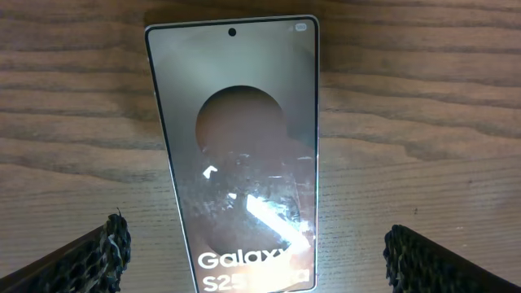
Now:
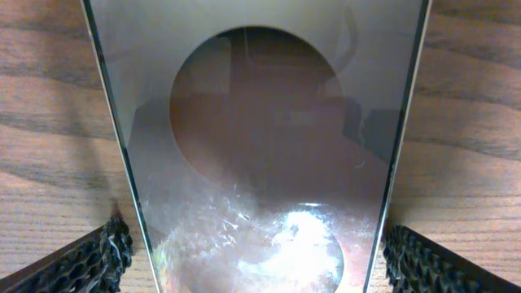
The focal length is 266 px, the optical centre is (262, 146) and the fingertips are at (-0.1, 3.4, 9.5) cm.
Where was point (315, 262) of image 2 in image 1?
[281, 214]
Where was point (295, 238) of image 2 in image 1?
[269, 199]
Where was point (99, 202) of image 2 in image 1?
[148, 190]
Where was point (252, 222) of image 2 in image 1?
[243, 191]
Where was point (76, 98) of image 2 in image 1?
[138, 128]
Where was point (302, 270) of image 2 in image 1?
[274, 221]
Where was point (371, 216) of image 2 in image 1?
[310, 181]
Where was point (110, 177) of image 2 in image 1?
[155, 173]
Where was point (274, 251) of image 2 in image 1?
[257, 209]
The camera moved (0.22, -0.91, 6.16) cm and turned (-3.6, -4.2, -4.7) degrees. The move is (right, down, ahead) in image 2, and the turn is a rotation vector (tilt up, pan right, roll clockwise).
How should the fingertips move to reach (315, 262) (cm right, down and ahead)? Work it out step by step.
Same point in image 1: (281, 214)
Lens distortion: small
Corrected for the turn = (281, 214) rotated by (3.6, 4.2, 4.7) degrees = (295, 199)
Parallax in y = 199 - 262 = -63 px
Pixels from centre = 199 - 146 = 53 px
Depth = (focal length * move down - pixels from centre * move ahead) / parallax = (266 * (-0.91) - 53 * 6.16) / (-63) = (-242.06 - 326.48) / (-63) = -568.54 / (-63) = 9.0 cm
Right of the camera = (x - centre x) * depth / focal length = (315 - 262) * 9.0 / 266 = 1.8 cm
Down from the camera = (y - centre y) * depth / focal length = (262 - 146) * 9.0 / 266 = 3.9 cm
From the fingertips = (right, down, depth) - fingertips = (1.8, 3.9, 9.0) - (-0.1, 3.4, 9.5) = (1.9, 0.5, -0.5) cm
Between the fingers? yes
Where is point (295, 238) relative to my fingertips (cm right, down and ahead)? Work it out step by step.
Same point in image 1: (269, 199)
Lens distortion: small
Corrected for the turn = (269, 199) rotated by (3.6, 4.2, 4.7) degrees = (285, 183)
Parallax in y = 183 - 238 = -55 px
Pixels from centre = 183 - 146 = 37 px
Depth = (focal length * move down - pixels from centre * move ahead) / parallax = (266 * (-0.91) - 37 * 6.16) / (-55) = (-242.06 - 227.92) / (-55) = -469.98 / (-55) = 8.5 cm
Right of the camera = (x - centre x) * depth / focal length = (295 - 262) * 8.5 / 266 = 1.1 cm
Down from the camera = (y - centre y) * depth / focal length = (238 - 146) * 8.5 / 266 = 2.9 cm
From the fingertips = (right, down, depth) - fingertips = (1.1, 2.9, 8.5) - (-0.1, 3.4, 9.5) = (1.2, -0.5, -1.0) cm
Between the fingers? yes
